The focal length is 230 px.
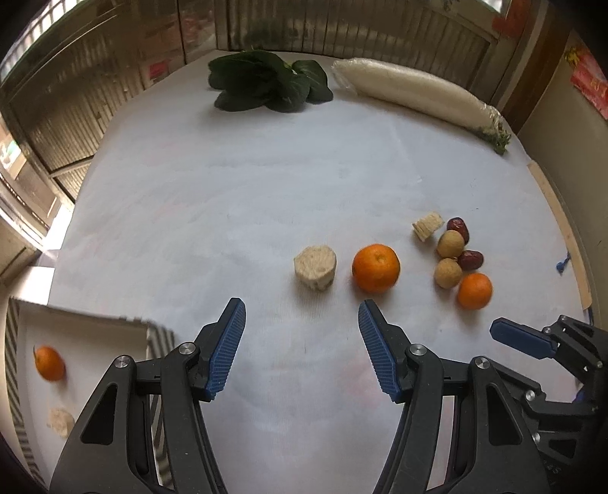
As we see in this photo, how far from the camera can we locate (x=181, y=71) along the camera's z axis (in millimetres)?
311

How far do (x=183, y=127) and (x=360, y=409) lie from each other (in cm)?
33.5

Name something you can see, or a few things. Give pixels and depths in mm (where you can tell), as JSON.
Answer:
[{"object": "white tray", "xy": [86, 334]}, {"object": "pale root chunk", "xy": [315, 267], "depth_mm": 146}, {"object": "tangerine", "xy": [49, 363]}, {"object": "wooden strip", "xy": [562, 227]}, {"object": "long wrapped white radish", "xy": [414, 94], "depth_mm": 258}, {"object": "small pale chunk", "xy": [428, 226], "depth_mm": 169}]

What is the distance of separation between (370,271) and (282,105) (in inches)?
9.16

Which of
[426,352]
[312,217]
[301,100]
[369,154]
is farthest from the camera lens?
[301,100]

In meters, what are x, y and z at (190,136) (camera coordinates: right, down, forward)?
(-0.127, -0.128, 0.226)

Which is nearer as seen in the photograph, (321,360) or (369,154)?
(321,360)

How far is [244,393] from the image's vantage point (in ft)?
0.408

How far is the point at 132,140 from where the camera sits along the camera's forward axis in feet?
0.743

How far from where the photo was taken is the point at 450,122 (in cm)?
28.7

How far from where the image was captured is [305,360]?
138 millimetres

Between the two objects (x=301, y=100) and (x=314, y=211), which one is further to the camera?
(x=301, y=100)

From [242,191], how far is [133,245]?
10.8cm

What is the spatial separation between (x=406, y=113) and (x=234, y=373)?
37.5cm

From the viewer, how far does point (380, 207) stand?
196 mm

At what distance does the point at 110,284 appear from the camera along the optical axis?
0.146 meters

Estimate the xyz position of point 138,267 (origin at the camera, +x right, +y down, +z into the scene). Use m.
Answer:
(-0.130, 0.016, 0.155)

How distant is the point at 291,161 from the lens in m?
0.213
